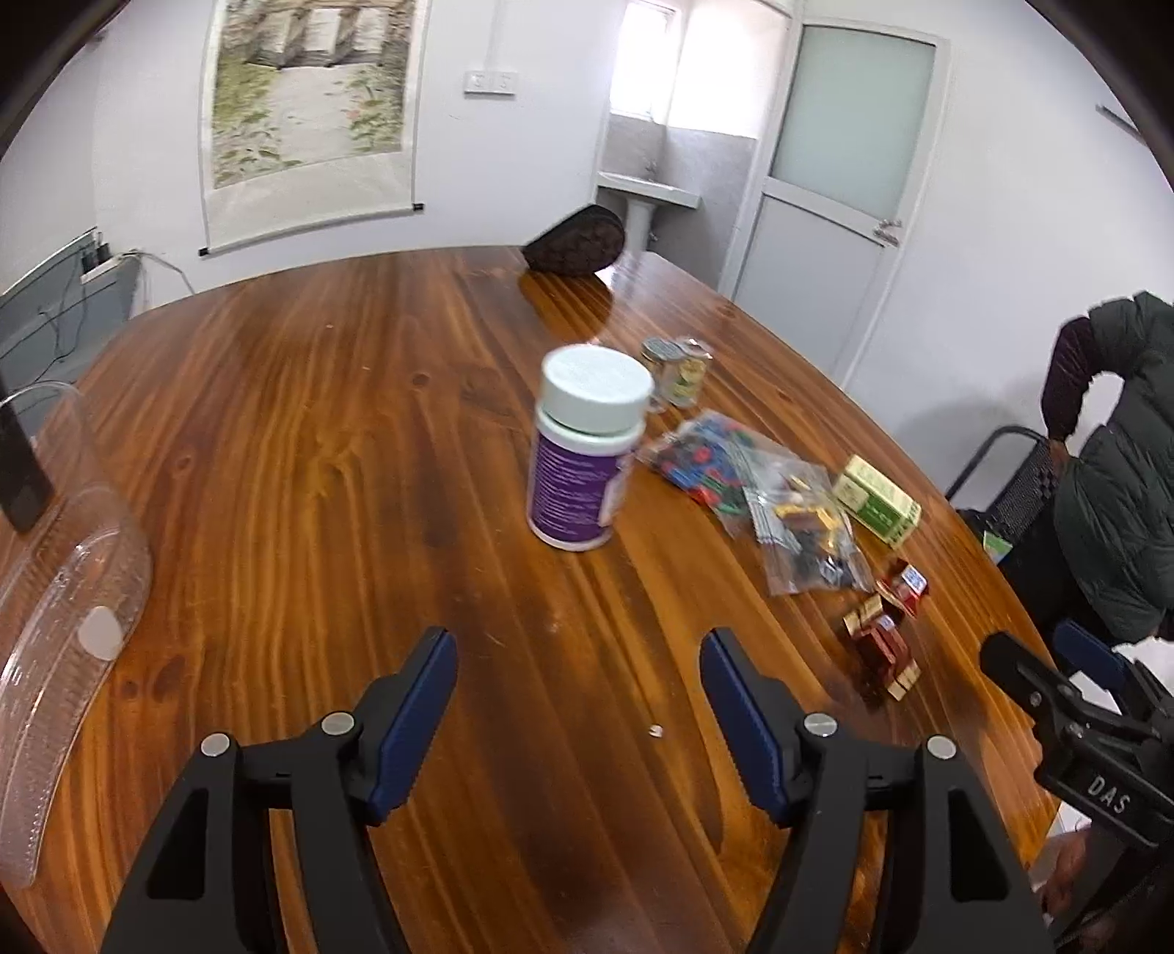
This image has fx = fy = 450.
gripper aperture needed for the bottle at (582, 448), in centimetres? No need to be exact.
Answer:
~4 centimetres.
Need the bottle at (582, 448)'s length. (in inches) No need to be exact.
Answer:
~4 inches.
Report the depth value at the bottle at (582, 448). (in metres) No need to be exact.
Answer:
~0.19 metres.
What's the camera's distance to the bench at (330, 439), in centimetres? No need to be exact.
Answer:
~27 centimetres.
